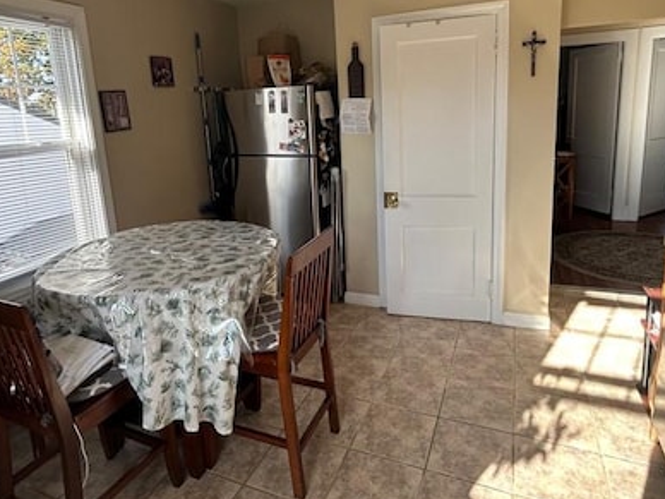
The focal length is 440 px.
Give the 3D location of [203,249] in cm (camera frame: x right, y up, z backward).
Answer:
(-57, 1, -193)

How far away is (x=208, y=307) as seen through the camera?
61.8 inches

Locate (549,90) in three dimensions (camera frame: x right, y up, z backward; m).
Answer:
(1.22, 0.91, -2.45)

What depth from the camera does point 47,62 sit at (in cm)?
217

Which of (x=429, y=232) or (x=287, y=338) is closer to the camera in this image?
(x=287, y=338)

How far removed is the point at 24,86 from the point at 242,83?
190 centimetres

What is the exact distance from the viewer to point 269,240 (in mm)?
2008

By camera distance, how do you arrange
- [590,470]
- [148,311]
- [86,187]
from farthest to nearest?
[86,187], [590,470], [148,311]

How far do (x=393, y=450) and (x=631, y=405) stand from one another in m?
1.16

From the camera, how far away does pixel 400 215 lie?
116 inches

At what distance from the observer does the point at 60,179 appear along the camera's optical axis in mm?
2332

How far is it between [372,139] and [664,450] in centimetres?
207

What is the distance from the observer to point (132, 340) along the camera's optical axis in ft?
5.10

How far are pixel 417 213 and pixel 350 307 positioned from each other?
887 mm

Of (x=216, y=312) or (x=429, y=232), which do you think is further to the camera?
(x=429, y=232)

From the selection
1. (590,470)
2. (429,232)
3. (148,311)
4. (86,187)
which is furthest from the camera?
(429,232)

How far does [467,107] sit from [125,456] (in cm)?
251

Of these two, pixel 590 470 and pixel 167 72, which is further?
pixel 167 72

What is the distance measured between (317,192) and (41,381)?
6.79ft

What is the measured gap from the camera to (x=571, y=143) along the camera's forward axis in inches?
218

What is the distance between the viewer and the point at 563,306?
318cm

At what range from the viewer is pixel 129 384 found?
1.61m

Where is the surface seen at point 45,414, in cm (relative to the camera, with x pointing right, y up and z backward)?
(-89, -50, -143)
